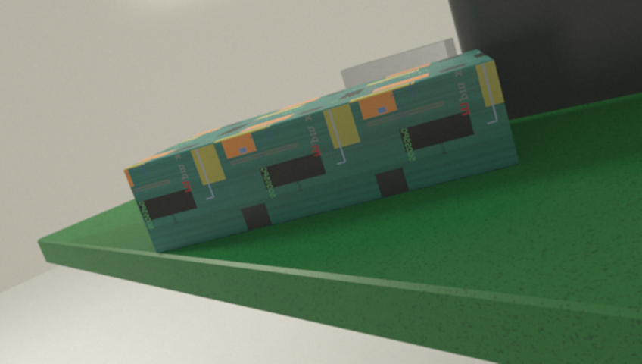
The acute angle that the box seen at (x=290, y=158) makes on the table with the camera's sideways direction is 12 degrees.
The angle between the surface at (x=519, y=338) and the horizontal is 90 degrees.
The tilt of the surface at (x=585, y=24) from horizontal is 90 degrees.
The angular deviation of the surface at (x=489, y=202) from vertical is 90 degrees.
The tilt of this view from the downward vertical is 78 degrees.
